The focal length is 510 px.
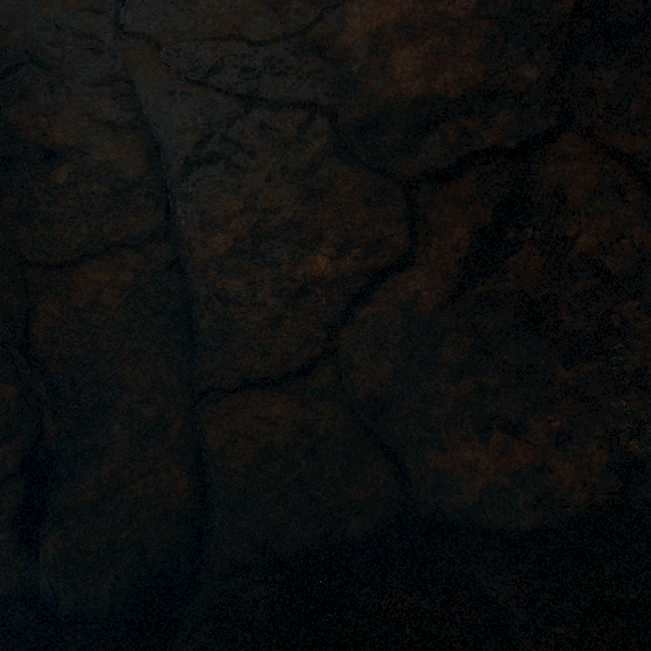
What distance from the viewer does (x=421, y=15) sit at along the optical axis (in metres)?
3.55

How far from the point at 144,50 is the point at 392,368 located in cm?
295

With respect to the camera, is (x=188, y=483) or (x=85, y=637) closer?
(x=85, y=637)

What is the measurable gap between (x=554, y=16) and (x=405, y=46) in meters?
1.03

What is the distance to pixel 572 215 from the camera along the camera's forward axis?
3.48m

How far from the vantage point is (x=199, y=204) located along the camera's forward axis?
3824 mm

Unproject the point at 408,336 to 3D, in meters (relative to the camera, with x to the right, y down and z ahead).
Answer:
(0.59, 0.08, 3.68)

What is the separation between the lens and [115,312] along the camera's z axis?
154 inches

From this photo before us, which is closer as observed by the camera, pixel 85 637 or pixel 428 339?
pixel 85 637

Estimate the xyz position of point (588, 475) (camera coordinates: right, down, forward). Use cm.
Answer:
(166, 95, 333)

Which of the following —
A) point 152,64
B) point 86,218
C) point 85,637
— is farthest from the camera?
point 86,218

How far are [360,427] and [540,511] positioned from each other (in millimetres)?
1234

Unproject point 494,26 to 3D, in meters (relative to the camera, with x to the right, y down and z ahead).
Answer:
(1.19, -2.12, 3.59)

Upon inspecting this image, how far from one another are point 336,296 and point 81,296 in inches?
78.1

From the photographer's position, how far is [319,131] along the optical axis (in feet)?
11.8

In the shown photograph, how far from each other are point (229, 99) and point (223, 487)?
2754 mm

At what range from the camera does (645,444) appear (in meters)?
3.19

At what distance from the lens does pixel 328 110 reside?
357cm

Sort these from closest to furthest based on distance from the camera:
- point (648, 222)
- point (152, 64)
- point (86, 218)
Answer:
point (648, 222), point (152, 64), point (86, 218)

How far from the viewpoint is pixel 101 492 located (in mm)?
3567

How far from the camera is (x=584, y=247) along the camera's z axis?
348 centimetres

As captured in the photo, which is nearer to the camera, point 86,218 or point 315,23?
point 315,23

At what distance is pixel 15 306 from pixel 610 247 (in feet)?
14.1
